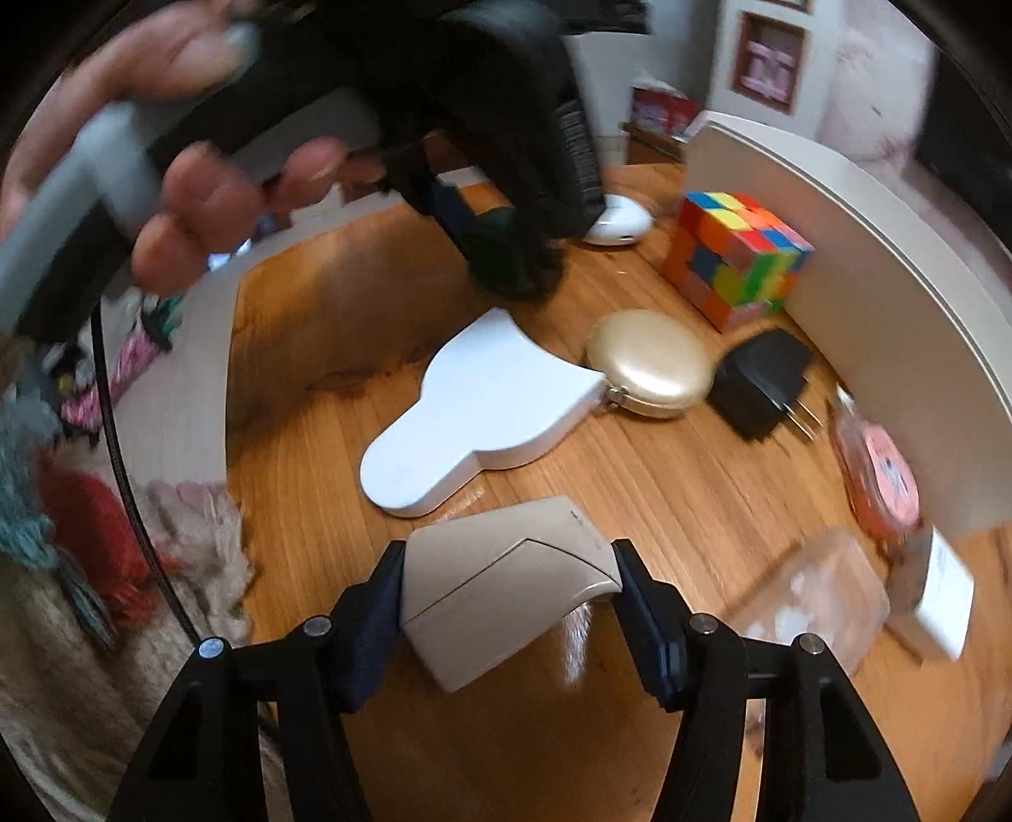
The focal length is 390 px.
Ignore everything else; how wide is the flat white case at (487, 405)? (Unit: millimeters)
47 mm.
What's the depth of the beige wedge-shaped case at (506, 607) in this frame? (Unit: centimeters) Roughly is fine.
9 cm.
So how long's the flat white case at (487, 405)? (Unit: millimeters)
77 mm.
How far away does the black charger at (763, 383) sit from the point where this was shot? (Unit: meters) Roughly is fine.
0.13 m.
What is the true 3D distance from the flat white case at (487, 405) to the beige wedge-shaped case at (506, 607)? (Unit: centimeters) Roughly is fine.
7 cm.
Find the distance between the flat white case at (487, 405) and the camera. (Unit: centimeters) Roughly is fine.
13 cm.
